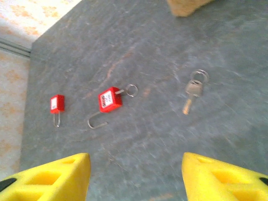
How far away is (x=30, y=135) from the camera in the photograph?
0.552 m

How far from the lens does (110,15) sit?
0.397 metres

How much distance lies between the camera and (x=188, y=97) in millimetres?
250

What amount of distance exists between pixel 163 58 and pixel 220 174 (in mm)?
241

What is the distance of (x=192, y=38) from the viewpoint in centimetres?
26.2

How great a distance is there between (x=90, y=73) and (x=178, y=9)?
9.75 inches

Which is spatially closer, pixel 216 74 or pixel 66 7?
pixel 216 74

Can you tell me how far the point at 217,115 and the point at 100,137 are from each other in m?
0.233

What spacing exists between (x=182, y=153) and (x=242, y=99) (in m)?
0.110

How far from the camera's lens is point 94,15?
1.443 ft

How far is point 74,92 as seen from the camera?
0.434 m

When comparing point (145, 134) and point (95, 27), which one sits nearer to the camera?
point (145, 134)

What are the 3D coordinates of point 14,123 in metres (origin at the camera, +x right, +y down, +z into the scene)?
(-0.480, 0.096, 0.644)

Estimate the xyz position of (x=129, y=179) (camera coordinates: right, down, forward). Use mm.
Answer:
(-10, 142, 288)

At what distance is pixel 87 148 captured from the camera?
368mm

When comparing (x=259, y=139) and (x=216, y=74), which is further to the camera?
(x=216, y=74)

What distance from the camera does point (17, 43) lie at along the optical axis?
2.227ft
